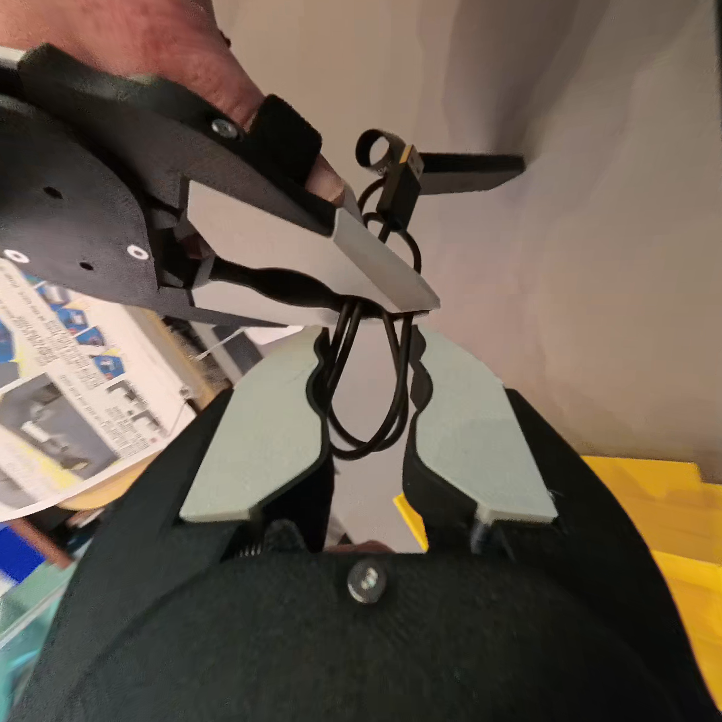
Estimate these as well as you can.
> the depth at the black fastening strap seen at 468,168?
About 184 mm from the camera.
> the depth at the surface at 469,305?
About 314 mm from the camera.
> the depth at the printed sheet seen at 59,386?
About 364 mm from the camera.
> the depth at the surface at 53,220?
About 97 mm from the camera.
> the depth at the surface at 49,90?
About 70 mm from the camera.
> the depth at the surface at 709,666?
About 302 mm from the camera.
